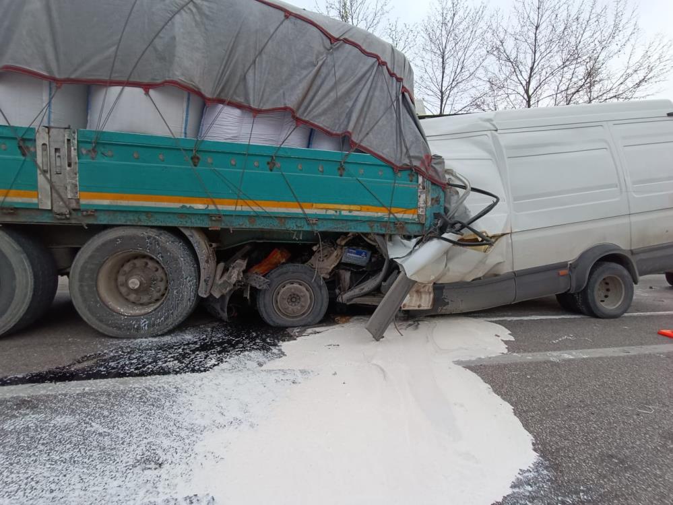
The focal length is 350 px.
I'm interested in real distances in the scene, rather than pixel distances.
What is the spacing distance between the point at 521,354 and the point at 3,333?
5.11 meters

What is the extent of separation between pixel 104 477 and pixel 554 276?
477 centimetres

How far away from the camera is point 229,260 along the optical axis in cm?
398

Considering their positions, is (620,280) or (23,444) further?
(620,280)

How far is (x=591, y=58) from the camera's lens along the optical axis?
42.5ft

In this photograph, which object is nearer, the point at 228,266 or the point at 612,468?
the point at 612,468

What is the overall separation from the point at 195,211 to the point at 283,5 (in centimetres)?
227

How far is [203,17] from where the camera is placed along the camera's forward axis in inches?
131

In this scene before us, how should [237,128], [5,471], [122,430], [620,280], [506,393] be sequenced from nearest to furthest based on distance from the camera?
[5,471] → [122,430] → [506,393] → [237,128] → [620,280]

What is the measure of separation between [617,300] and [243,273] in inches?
197

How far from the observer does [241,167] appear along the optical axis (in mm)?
3496

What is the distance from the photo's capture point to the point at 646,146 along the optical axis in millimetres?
4754

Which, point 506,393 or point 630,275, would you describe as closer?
point 506,393

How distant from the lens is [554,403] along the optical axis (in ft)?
8.77

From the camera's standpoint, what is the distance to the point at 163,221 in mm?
3498

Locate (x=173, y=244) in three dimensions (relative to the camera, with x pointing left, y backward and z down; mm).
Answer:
(1651, -3574, -85)

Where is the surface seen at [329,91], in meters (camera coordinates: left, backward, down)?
(0.08, -3.66, -1.66)

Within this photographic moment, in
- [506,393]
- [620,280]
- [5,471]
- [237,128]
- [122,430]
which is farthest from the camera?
[620,280]

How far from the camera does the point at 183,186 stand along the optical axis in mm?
3416

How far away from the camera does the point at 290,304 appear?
4078 millimetres

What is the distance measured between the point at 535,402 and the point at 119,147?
4.14 m

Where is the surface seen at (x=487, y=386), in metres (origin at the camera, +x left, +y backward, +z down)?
(-1.22, -2.86, 1.09)

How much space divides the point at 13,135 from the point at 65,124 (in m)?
0.41
